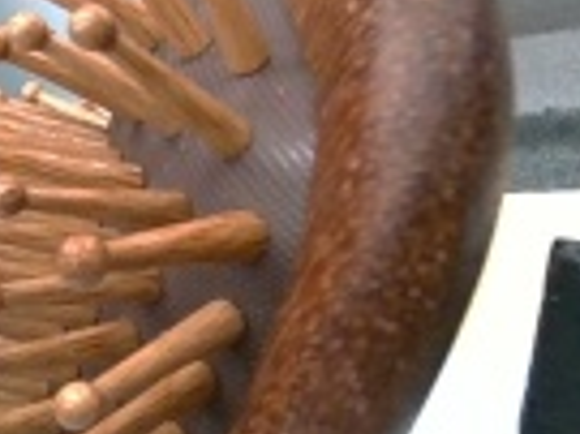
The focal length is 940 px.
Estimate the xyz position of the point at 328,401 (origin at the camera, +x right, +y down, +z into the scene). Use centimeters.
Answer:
(0.2, 1.1, 6.0)

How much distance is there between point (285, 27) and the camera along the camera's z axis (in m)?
0.070

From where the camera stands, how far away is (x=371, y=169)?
57 mm

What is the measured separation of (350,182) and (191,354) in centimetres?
1.5

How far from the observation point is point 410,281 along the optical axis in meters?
0.057

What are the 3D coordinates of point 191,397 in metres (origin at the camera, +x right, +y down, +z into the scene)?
(-0.007, 0.012, 0.061)

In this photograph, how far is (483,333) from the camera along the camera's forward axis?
1.035 ft

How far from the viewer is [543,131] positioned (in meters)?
1.380

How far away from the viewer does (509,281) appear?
0.342 metres

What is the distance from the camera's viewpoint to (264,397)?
6.3 cm

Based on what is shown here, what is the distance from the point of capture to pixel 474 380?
300mm

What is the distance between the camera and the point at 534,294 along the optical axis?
1.096ft

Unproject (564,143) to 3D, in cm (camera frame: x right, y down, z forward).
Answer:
(34.5, -9.5, 134.6)
